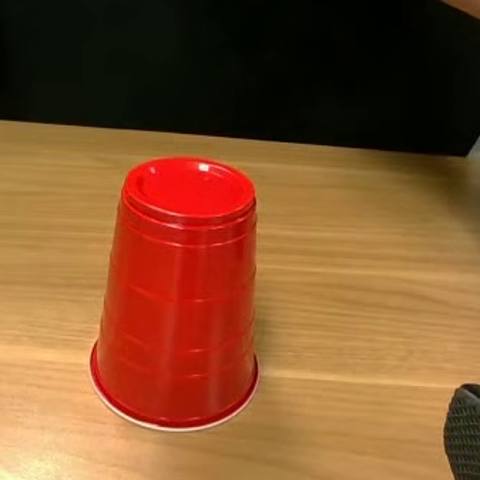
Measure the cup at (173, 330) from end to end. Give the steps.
True size ≈ 13.5 cm
Edge pixels: (173, 158), (173, 429)
Size in the image = 429 - 158 = 271 px
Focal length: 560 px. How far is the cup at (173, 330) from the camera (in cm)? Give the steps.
Distance from the camera = focal length · true size / size in the image = 560 · 13.5 / 271 = 27.9 cm
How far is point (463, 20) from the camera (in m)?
0.58
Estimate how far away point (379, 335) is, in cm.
34.9
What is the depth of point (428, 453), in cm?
27.5
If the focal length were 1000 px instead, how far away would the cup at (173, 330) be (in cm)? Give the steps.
Distance from the camera = focal length · true size / size in the image = 1000 · 13.5 / 271 = 49.8 cm
